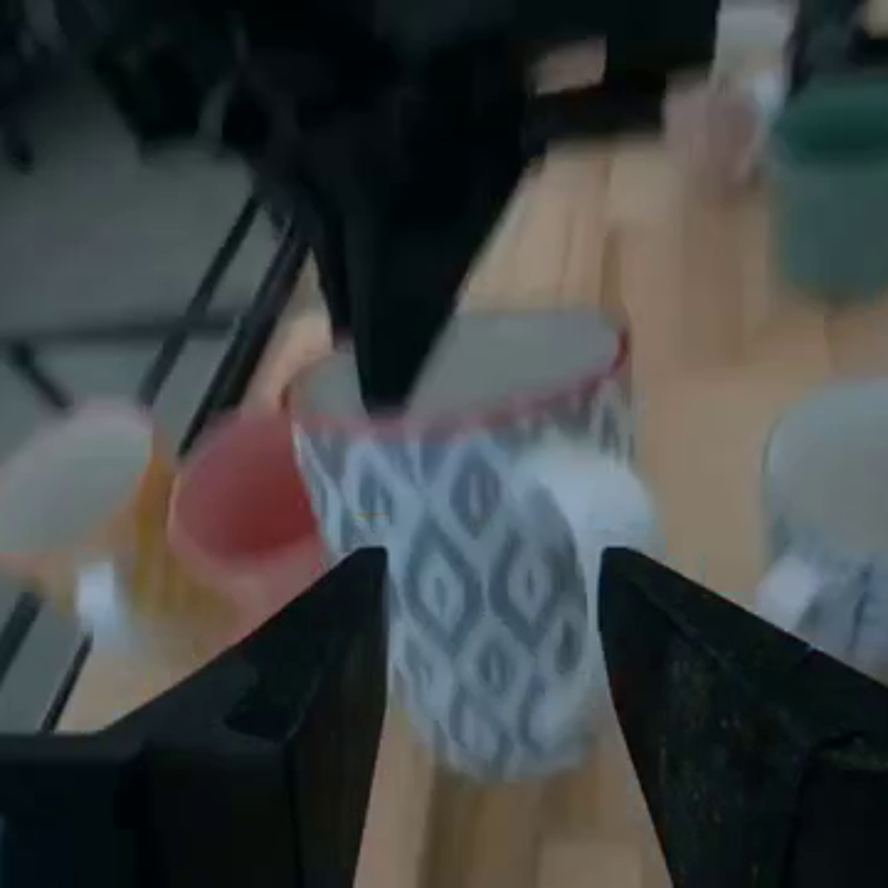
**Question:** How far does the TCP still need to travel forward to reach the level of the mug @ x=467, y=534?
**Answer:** 5.2 centimeters forward.

